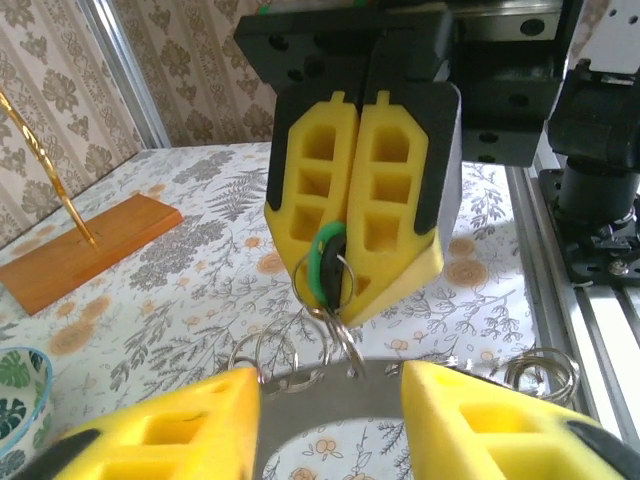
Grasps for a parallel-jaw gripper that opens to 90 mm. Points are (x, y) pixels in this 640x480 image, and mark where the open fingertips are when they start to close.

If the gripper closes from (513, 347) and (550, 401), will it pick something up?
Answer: No

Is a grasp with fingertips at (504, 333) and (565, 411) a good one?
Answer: No

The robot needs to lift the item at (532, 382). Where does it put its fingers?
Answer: [[529, 404], [534, 346]]

